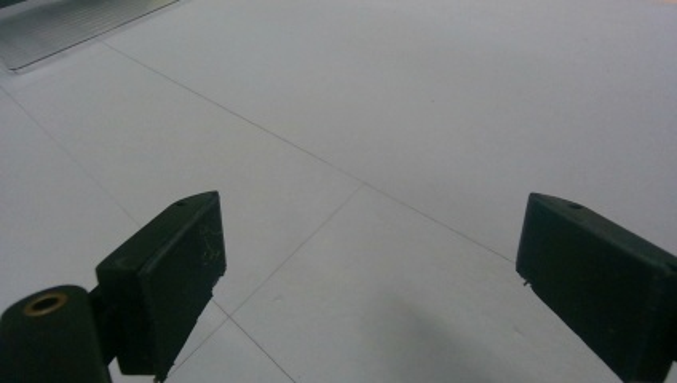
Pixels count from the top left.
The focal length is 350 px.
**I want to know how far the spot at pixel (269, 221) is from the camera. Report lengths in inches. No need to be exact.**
Somewhere near 7 in.

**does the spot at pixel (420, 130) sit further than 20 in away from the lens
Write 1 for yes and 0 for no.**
0

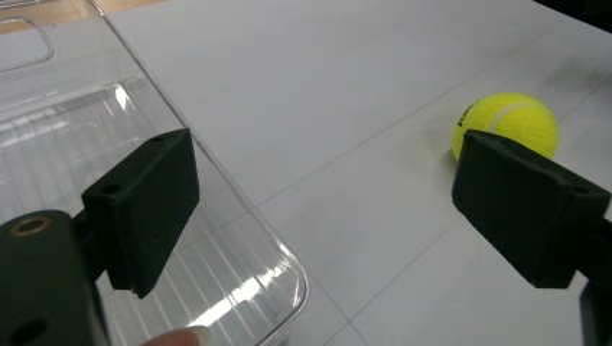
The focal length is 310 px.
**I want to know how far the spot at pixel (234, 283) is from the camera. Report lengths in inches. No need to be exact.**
Somewhere near 7 in.

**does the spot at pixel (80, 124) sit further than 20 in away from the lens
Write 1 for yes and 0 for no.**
0

